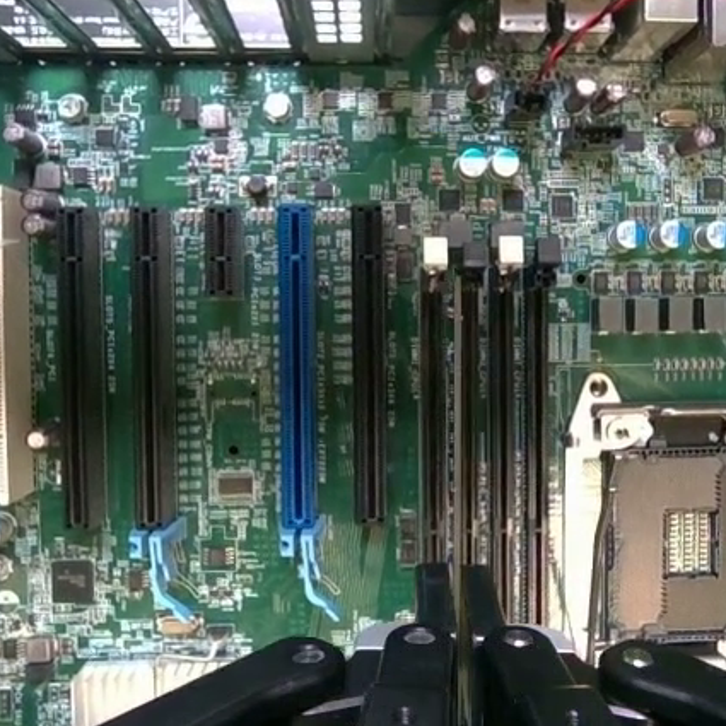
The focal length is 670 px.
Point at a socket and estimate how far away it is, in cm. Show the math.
Pixel: (694, 513)
Edges: (680, 405), (680, 636)
Span in pixels = 636 − 405 = 231 px
Actual span ≈ 7.0 cm
Depth = focal length × actual span ÷ span in pixels = 670 × 7.0 ÷ 231 = 20.3 cm
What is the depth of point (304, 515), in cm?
18.7
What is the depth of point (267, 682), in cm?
8.5
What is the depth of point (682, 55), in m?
0.187
